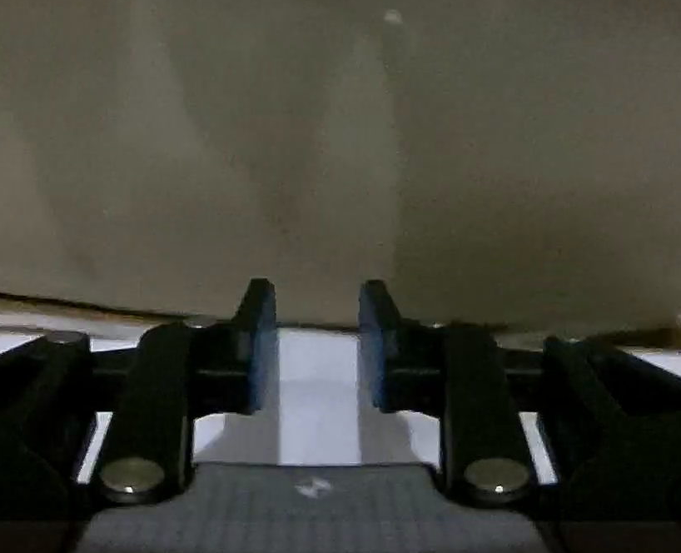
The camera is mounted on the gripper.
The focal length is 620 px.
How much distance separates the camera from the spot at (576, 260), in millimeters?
223 millimeters
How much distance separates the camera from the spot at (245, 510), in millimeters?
63 millimeters
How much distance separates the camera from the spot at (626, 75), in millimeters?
169 millimeters
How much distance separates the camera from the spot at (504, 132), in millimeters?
186 millimeters
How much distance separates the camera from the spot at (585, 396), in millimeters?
81 millimeters
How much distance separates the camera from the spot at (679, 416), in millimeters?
72 millimeters
